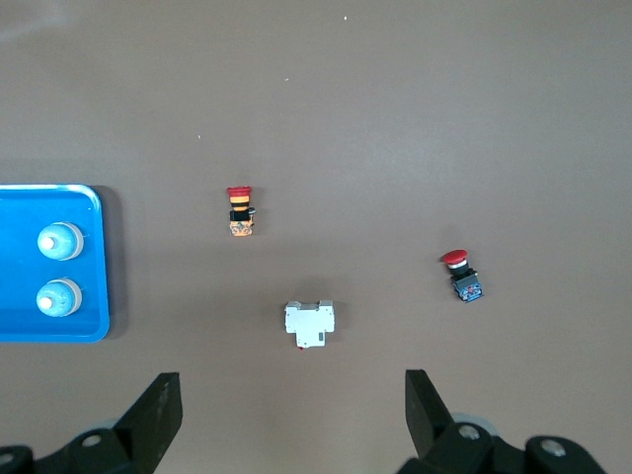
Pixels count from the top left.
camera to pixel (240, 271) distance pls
~63.7 centimeters

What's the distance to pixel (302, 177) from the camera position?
~61.3 centimeters

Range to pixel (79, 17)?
~60.0 centimeters

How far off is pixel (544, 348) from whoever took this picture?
~62.5 centimeters

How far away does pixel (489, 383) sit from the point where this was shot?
~63.8 centimeters

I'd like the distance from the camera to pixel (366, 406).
~65.4 centimeters

